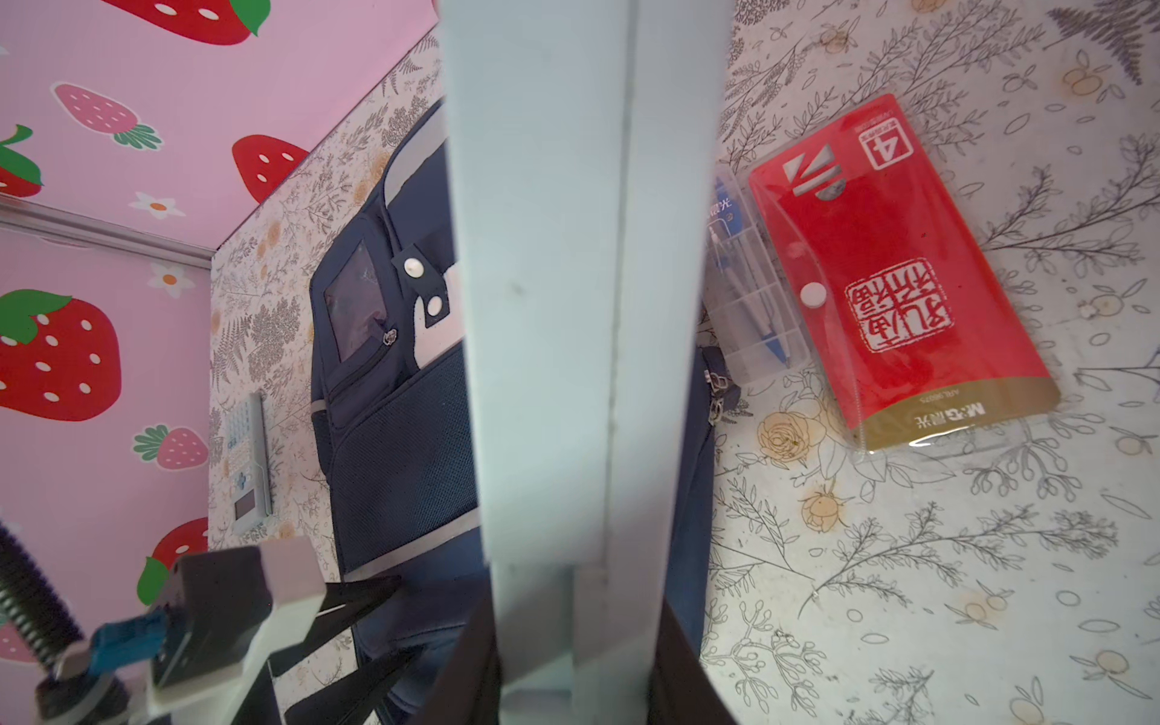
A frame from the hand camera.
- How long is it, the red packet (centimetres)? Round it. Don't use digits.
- Sixteen centimetres.
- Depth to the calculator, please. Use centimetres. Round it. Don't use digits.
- Fifty-four centimetres.
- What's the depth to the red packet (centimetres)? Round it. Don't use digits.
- Twenty centimetres.
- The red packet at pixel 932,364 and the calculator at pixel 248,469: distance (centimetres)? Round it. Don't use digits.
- Seventy-one centimetres.
